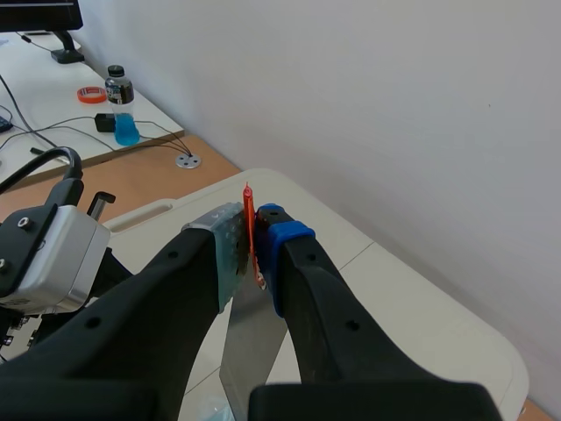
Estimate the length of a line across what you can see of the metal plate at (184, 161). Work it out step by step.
True size ≈ 7.1 cm
Edges: (175, 160), (200, 162)
Size in the image = √((200 - 175)² + (162 - 160)²) = 25 px
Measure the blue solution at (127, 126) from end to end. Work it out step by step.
True size ≈ 9.6 cm
Edges: (127, 113), (127, 146)
Size in the image = 146 - 113 = 33 px
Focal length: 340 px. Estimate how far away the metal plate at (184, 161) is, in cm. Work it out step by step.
Distance = focal length × true size / size in the image = 340 × 7.1 / 25 = 96.6 cm
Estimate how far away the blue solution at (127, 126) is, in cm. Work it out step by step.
Distance = focal length × true size / size in the image = 340 × 9.6 / 33 = 98.9 cm
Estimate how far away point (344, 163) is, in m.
0.74
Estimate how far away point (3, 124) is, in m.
0.97
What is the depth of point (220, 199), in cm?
59.6
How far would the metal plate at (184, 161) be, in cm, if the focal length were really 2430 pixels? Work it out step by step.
Distance = focal length × true size / size in the image = 2430 × 7.1 / 25 = 690.1 cm
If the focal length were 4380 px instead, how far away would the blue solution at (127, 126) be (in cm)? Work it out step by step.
Distance = focal length × true size / size in the image = 4380 × 9.6 / 33 = 1274.2 cm
